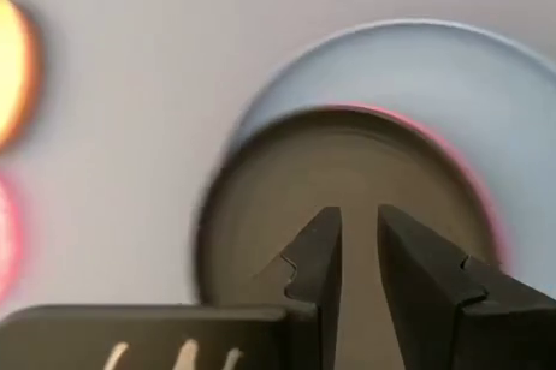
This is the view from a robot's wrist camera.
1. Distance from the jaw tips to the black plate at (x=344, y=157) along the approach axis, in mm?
Something like 131 mm.
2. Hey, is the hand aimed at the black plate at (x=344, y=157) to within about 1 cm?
Nope.
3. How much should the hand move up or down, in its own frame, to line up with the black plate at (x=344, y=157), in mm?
It's 27 mm down in the gripper's frame.
